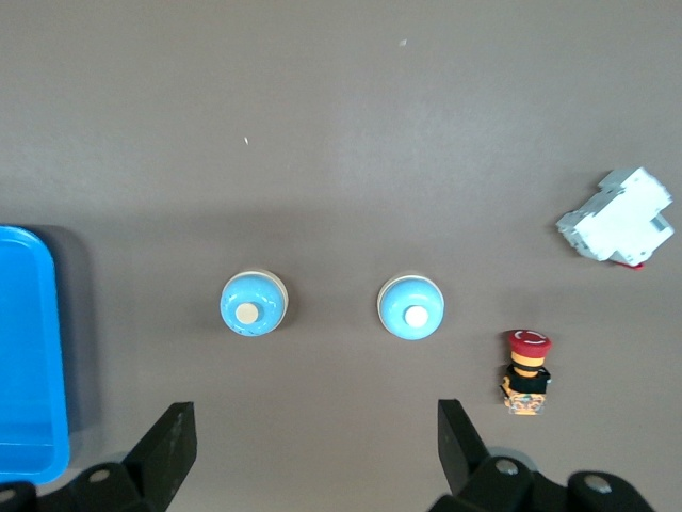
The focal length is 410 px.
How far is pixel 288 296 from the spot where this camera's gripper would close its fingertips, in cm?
25.2

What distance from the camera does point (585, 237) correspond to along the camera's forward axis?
14.28 inches

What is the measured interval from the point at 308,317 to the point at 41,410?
0.999ft

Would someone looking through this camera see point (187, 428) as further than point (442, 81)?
No

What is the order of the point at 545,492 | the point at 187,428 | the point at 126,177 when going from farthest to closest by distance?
the point at 126,177, the point at 187,428, the point at 545,492

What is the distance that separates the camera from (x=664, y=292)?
405 millimetres

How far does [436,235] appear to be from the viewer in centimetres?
39.8

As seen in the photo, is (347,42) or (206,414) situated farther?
(206,414)

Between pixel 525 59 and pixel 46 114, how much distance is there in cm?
44.5

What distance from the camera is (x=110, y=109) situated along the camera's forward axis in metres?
0.382

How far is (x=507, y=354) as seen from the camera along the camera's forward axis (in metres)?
0.419

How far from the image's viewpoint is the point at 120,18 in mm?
367

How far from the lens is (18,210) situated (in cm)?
39.9

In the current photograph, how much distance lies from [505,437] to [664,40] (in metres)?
0.407

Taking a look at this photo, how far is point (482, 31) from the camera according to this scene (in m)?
0.364

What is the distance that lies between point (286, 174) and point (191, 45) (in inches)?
5.61

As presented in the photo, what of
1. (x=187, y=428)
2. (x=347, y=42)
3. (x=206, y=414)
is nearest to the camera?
(x=187, y=428)

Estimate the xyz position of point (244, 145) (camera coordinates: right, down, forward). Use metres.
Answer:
(-0.093, -0.105, 0.386)

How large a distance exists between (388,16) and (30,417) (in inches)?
21.31

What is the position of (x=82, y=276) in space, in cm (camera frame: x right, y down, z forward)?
(-26.2, 1.9, 41.1)

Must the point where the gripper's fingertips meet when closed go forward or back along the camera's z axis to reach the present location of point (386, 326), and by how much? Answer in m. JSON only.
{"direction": "forward", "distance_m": 0.227}

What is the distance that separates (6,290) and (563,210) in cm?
55.5

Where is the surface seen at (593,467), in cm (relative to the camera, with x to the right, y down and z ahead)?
(26.9, 22.6, 44.0)

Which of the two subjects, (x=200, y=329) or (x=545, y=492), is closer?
(x=545, y=492)

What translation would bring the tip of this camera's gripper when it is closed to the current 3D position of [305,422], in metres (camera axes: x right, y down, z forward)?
(-0.030, 0.115, 0.272)

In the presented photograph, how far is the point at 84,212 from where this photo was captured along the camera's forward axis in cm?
39.9

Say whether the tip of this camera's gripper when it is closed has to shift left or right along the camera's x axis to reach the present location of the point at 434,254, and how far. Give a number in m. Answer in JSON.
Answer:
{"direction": "right", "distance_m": 0.099}
